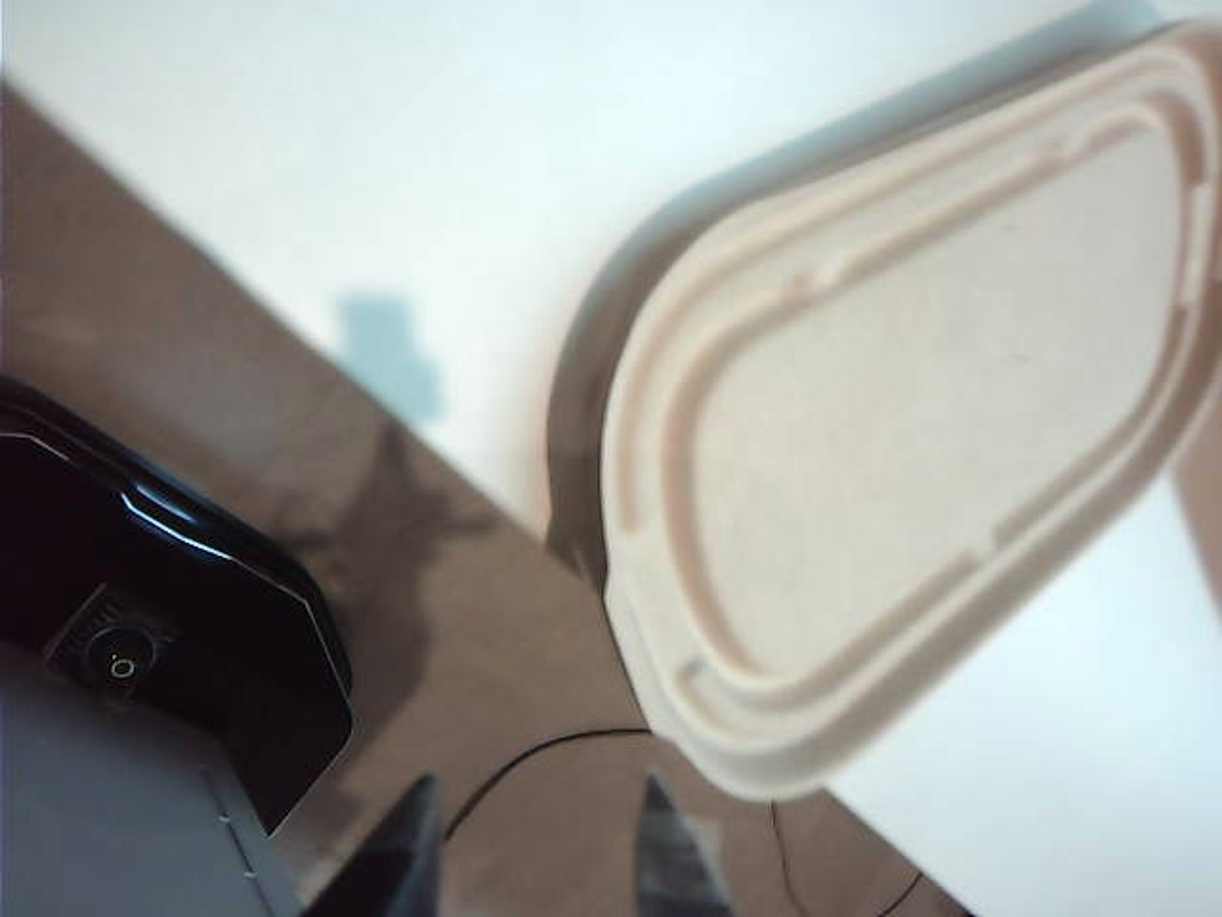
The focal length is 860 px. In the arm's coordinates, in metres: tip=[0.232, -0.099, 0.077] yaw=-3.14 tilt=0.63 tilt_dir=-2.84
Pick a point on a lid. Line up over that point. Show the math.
Lid: at (919, 367)
Going straight down, the gripper lands at: (376, 609)
Offset right in the picture ≈ 0.116 m
Offset up in the picture ≈ 0.028 m
Picture right, in the arm's axes = (cos(yaw), sin(yaw)) = (cos(-3.14), sin(-3.14)) = (-1.000, -0.002)
Picture up, in the arm's axes = (-sin(yaw), cos(yaw)) = (0.002, -1.000)
Move = offset right * picture right + offset up * picture up = 0.116 * (-1.000, -0.002) + 0.028 * (0.002, -1.000) = (-0.116, -0.028) m
Target = tip + move = (0.232, -0.099) + (-0.116, -0.028) = (0.116, -0.127) m
Distance to move = sqrt((-0.116)^2 + (-0.028)^2) = 0.119 m
Lined up before the move (within 0.02 m)? 0.119 >= 0.02, so no
